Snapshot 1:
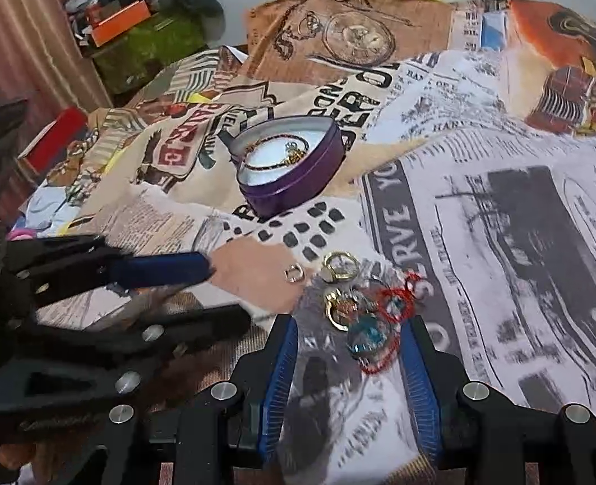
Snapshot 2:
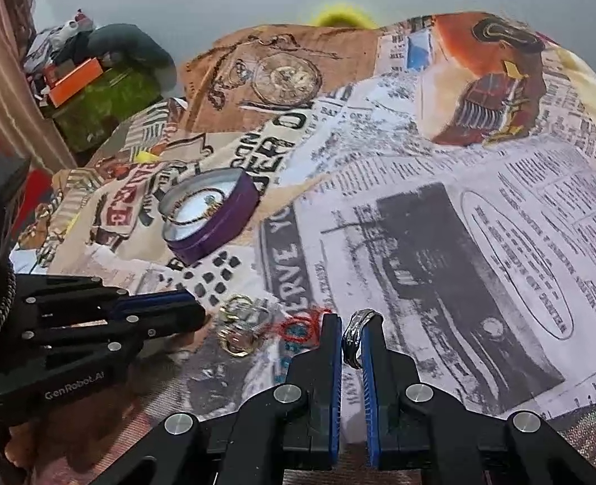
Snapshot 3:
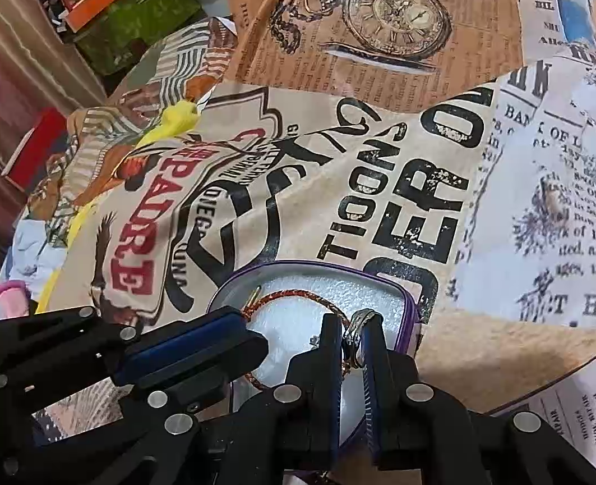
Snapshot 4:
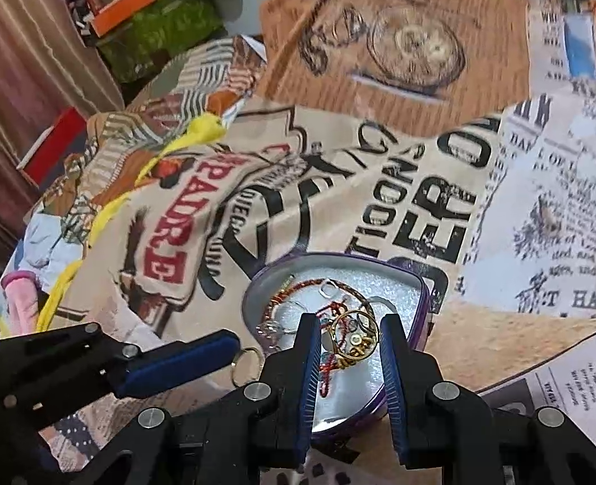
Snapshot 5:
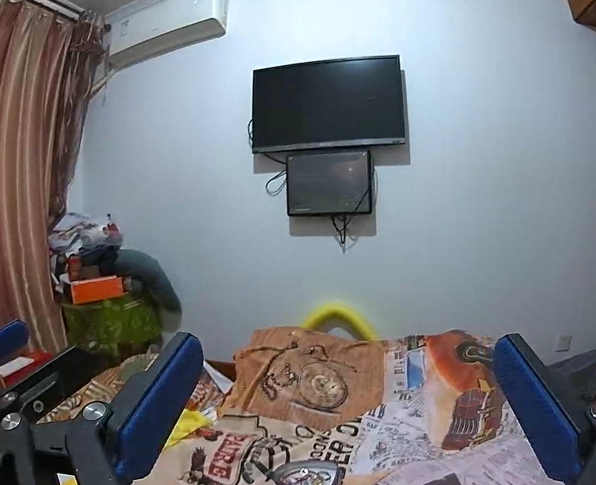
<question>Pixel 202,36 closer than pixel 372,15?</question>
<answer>no</answer>
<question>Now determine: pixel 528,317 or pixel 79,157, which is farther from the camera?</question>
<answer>pixel 79,157</answer>
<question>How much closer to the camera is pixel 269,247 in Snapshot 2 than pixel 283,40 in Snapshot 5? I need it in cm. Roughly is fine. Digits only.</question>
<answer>139</answer>
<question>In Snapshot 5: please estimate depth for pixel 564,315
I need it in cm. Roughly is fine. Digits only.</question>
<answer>136</answer>
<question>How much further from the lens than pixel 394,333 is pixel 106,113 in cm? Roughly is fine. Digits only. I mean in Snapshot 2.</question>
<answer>121</answer>
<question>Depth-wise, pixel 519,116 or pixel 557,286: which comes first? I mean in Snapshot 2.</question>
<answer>pixel 557,286</answer>
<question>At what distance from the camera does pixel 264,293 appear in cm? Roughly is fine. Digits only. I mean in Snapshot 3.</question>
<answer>18</answer>
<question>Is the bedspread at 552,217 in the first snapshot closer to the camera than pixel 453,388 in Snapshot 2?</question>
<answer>no</answer>
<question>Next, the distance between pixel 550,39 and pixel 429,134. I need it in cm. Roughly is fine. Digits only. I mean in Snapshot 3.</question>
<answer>30</answer>
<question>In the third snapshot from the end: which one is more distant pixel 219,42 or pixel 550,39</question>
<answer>pixel 219,42</answer>
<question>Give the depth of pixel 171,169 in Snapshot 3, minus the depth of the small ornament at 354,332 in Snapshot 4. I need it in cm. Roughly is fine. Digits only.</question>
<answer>9</answer>
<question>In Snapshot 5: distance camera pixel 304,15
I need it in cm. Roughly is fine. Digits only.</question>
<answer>158</answer>
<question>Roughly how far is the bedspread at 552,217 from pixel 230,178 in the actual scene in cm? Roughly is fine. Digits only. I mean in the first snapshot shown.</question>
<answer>28</answer>
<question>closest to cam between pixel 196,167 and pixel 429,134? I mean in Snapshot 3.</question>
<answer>pixel 429,134</answer>
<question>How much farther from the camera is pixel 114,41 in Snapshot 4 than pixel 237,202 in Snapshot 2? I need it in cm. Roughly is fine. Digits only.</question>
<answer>87</answer>
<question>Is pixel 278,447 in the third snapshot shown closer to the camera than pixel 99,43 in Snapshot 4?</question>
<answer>yes</answer>
